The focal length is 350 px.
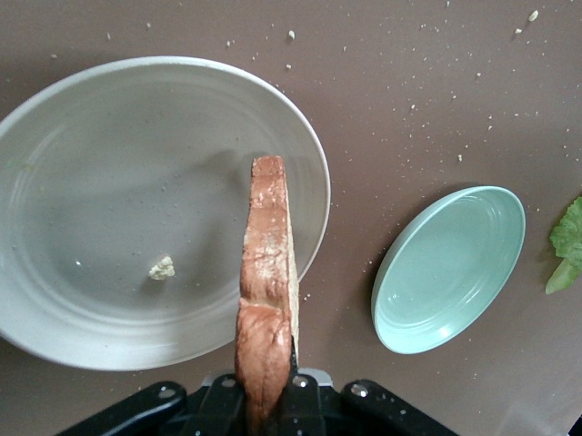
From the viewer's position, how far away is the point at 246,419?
113 mm

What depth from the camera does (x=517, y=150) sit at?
36.1 cm

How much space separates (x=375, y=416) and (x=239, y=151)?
169 mm

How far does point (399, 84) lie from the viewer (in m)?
0.263

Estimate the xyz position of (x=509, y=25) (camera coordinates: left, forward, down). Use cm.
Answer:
(-17.5, 28.4, -15.9)

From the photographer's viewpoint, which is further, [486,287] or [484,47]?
[486,287]

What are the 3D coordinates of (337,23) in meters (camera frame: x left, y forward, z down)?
(-0.028, 0.222, -0.126)

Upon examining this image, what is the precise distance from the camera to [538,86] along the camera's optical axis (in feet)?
1.088

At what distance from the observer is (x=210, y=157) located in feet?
0.713

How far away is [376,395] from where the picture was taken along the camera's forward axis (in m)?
0.108

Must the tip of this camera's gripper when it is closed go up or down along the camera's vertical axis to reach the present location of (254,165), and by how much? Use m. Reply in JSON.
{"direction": "up", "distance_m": 0.091}

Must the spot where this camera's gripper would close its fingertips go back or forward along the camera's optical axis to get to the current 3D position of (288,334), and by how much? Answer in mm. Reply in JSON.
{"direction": "back", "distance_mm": 45}

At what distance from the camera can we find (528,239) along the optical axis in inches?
17.91

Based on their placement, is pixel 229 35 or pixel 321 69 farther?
pixel 321 69

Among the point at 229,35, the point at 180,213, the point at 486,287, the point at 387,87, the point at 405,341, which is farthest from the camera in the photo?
the point at 486,287

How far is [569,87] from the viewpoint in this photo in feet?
1.156

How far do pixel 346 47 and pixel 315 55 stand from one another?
23mm

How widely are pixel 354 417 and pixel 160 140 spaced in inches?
6.73

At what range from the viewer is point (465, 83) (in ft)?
0.953

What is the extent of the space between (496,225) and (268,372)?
1.167ft

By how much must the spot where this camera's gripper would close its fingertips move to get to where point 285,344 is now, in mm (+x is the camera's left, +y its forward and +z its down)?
(-8, -47, -21)

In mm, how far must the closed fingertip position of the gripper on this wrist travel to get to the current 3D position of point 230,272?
107

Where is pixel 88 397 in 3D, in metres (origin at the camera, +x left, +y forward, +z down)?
(0.154, 0.262, 0.132)

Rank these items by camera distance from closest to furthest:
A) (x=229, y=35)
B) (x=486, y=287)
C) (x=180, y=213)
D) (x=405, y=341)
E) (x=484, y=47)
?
(x=229, y=35), (x=180, y=213), (x=484, y=47), (x=405, y=341), (x=486, y=287)

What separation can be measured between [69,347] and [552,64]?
453mm

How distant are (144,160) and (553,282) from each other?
605 millimetres

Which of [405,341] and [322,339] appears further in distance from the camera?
[405,341]
